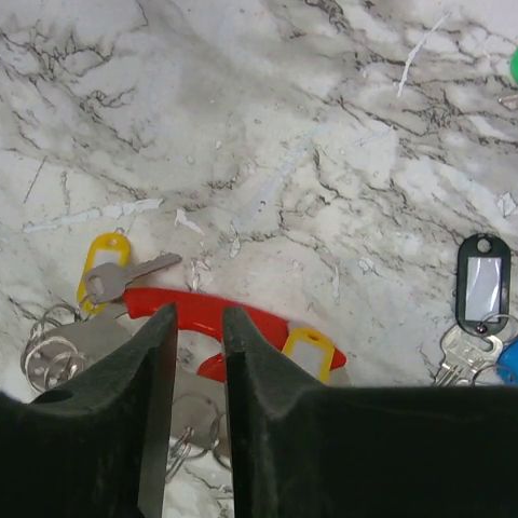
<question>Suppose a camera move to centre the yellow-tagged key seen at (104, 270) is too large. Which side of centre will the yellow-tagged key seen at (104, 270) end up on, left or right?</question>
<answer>right</answer>
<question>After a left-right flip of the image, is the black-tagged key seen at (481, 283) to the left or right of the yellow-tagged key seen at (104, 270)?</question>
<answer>left</answer>
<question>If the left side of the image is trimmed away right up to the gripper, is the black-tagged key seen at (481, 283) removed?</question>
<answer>no</answer>
